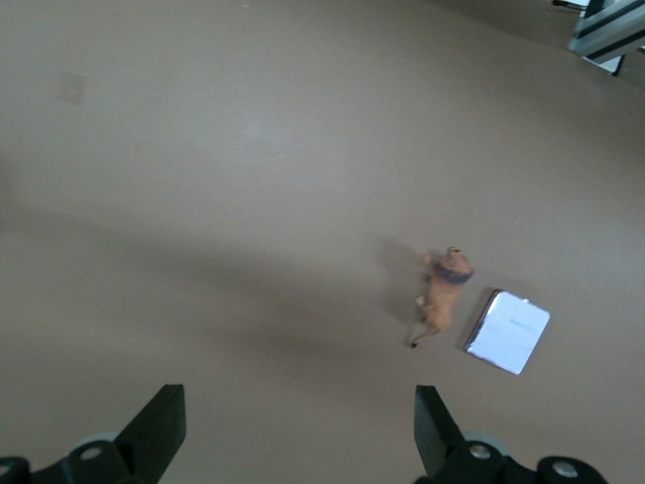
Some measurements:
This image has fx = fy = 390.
### Which do the jaws come closer to, the phone or the lion statue?
the lion statue

